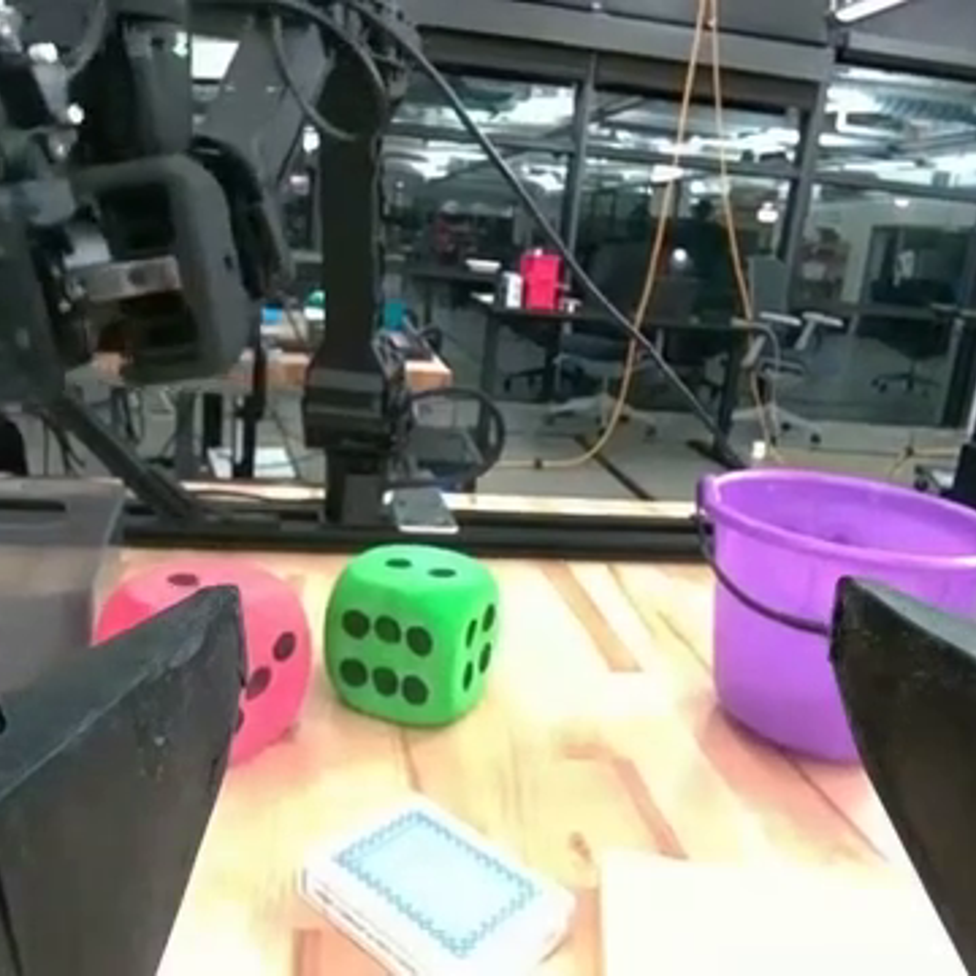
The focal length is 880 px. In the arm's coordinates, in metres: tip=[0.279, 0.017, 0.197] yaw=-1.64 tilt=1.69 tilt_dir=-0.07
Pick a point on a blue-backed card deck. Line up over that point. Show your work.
Blue-backed card deck: at (413, 885)
Going straight down, the gripper lands: below the picture
Error right in the picture ~ -0.024 m
Error up in the picture ~ 0.195 m
Picture right, in the arm's axes = (cos(yaw), sin(yaw)) = (cos(-1.64), sin(-1.64)) = (-0.069, -0.998)
Picture up, in the arm's axes = (-sin(yaw), cos(yaw)) = (0.998, -0.069)
Move = error right * picture right + error up * picture up = -0.024 * (-0.069, -0.998) + 0.195 * (0.998, -0.069) = (0.196, 0.010) m
Goal = tip + move = (0.279, 0.017) + (0.196, 0.010) = (0.475, 0.027) m
Length of the move = sqrt(0.196**2 + 0.010**2) = 0.196 m
Already lined up (within 0.02 m)? 0.196 >= 0.02, so no
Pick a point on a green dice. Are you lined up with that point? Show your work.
Green dice: at (413, 608)
Going straight down, the gripper lands: below the picture
Error right in the picture ~ -0.033 m
Error up in the picture ~ 0.336 m
Picture right, in the arm's axes = (cos(yaw), sin(yaw)) = (cos(-1.64), sin(-1.64)) = (-0.069, -0.998)
Picture up, in the arm's axes = (-sin(yaw), cos(yaw)) = (0.998, -0.069)
Move = error right * picture right + error up * picture up = -0.033 * (-0.069, -0.998) + 0.336 * (0.998, -0.069) = (0.338, 0.010) m
Goal = tip + move = (0.279, 0.017) + (0.338, 0.010) = (0.617, 0.027) m
Length of the move = sqrt(0.338**2 + 0.010**2) = 0.338 m
Lined up (within 0.02 m)? 0.338 >= 0.02, so no
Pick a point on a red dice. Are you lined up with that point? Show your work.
Red dice: at (275, 622)
Going straight down, the gripper lands: below the picture
Error right in the picture ~ -0.101 m
Error up in the picture ~ 0.312 m
Picture right, in the arm's axes = (cos(yaw), sin(yaw)) = (cos(-1.64), sin(-1.64)) = (-0.069, -0.998)
Picture up, in the arm's axes = (-sin(yaw), cos(yaw)) = (0.998, -0.069)
Move = error right * picture right + error up * picture up = -0.101 * (-0.069, -0.998) + 0.312 * (0.998, -0.069) = (0.318, 0.079) m
Goal = tip + move = (0.279, 0.017) + (0.318, 0.079) = (0.597, 0.096) m
Length of the move = sqrt(0.318**2 + 0.079**2) = 0.328 m
Lined up (within 0.02 m)? 0.328 >= 0.02, so no
